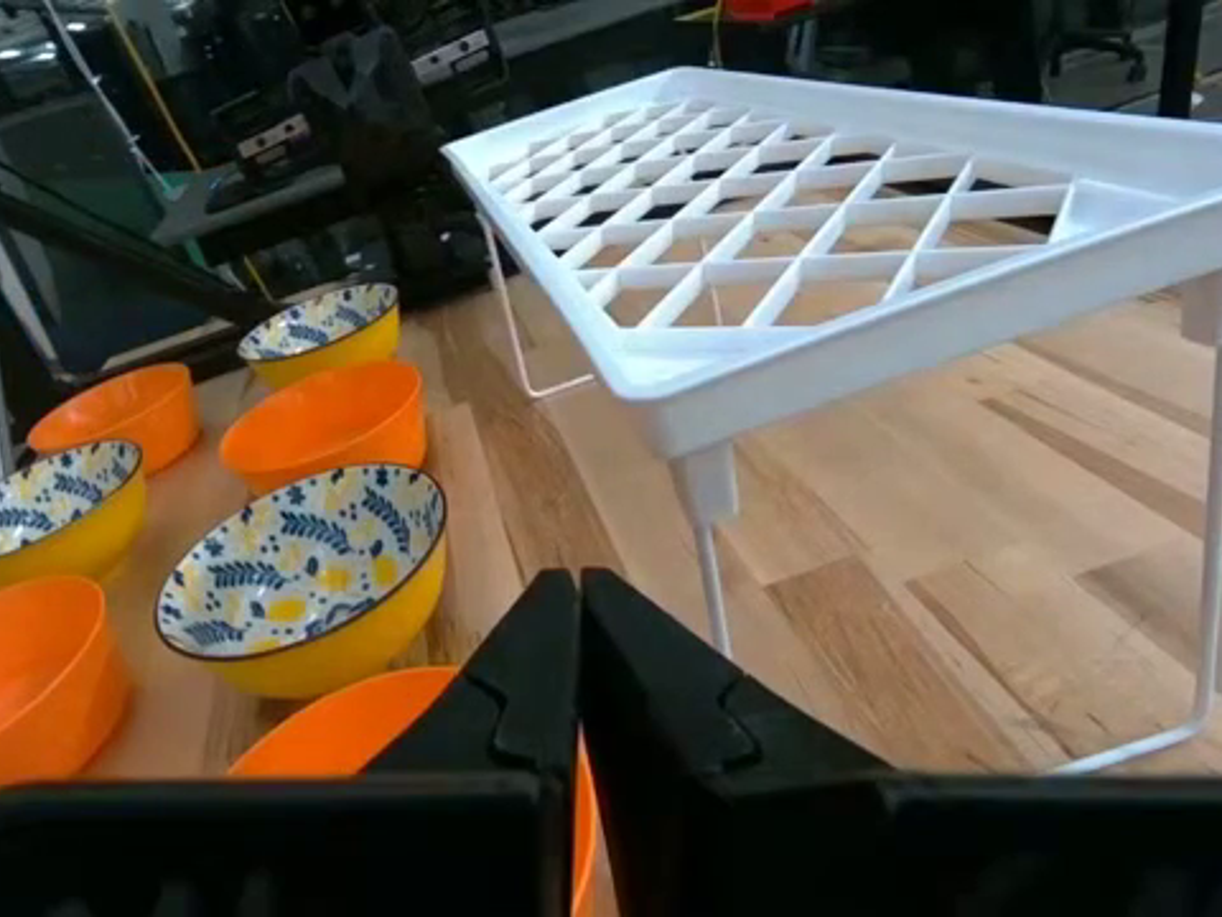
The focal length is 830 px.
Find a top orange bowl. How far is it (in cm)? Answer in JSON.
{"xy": [159, 411], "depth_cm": 60.2}
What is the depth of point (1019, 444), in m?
0.34
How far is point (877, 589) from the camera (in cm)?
29.1
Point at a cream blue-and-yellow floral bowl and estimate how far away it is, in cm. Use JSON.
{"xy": [299, 594], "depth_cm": 38.2}
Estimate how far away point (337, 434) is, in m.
0.52
